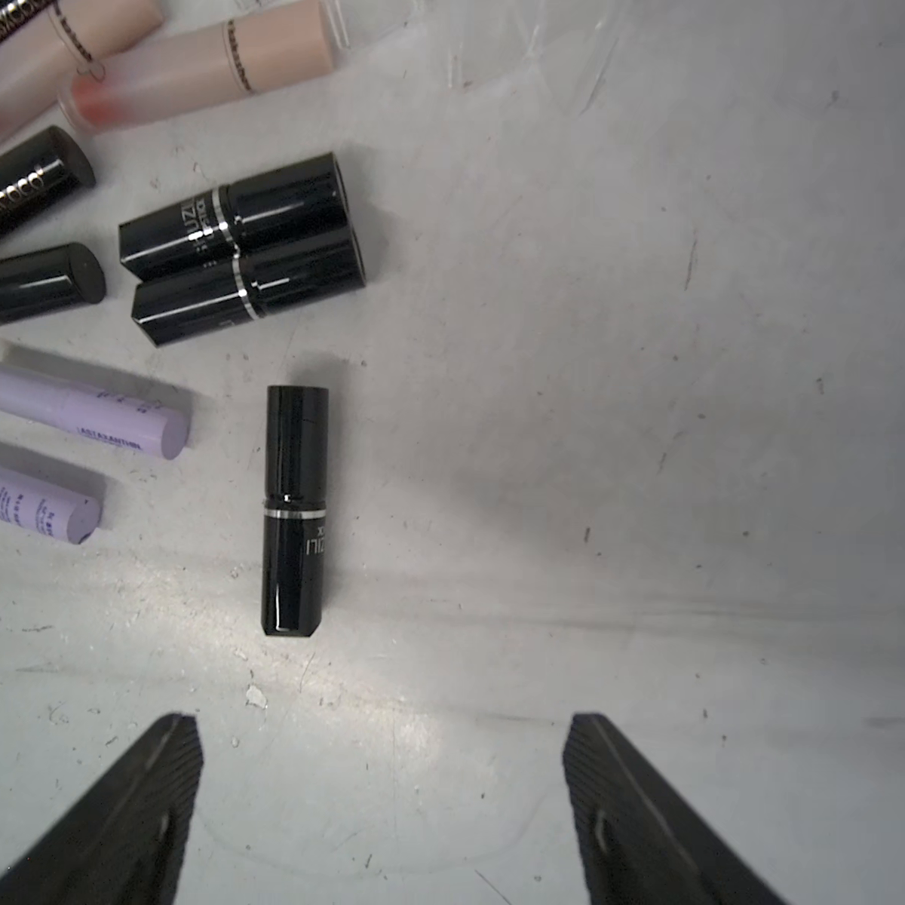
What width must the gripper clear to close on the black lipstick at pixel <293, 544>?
0.020 metres

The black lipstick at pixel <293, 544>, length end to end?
0.074 metres

